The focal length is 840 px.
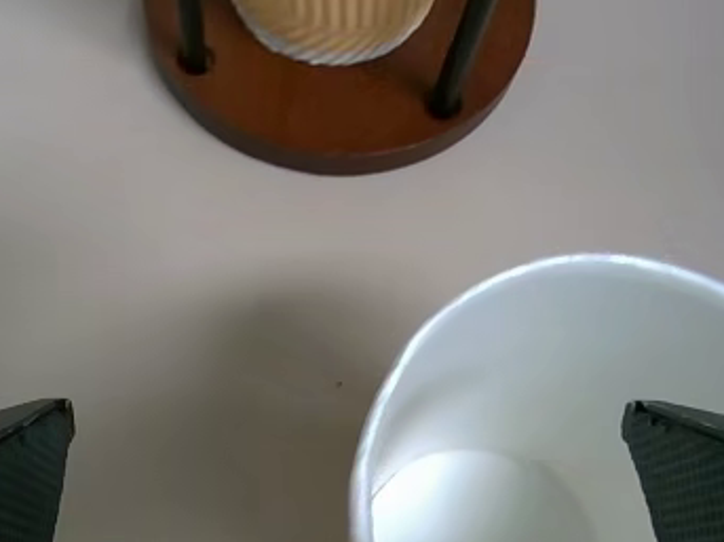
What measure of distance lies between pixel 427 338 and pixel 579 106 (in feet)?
0.438

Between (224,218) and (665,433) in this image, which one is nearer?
(665,433)

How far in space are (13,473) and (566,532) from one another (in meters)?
0.150

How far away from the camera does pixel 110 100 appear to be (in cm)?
22.5

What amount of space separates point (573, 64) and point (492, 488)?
0.123 meters

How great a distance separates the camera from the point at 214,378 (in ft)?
0.647

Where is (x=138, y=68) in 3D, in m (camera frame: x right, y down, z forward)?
(-0.061, -0.055, 0.229)

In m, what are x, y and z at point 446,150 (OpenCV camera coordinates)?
(0.022, -0.032, 0.233)

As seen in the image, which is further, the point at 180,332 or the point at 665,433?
the point at 180,332

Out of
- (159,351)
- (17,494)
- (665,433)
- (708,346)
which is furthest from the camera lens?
(159,351)

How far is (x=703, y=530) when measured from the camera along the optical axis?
90 millimetres

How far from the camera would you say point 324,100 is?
8.80 inches

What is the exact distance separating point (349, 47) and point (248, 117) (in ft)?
0.102

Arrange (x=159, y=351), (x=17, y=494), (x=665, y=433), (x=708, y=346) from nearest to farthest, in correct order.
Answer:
(x=17, y=494) < (x=665, y=433) < (x=708, y=346) < (x=159, y=351)

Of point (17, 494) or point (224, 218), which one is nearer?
point (17, 494)

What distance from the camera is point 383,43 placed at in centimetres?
22.5

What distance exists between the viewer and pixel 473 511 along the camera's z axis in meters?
0.195

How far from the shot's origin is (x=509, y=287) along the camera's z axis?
0.134 meters

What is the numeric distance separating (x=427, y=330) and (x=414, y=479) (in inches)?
2.99

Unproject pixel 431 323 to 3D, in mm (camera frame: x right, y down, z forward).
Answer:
(10, 8, 130)

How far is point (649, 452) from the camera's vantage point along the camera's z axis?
10.5 cm

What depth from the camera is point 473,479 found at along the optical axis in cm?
19.7
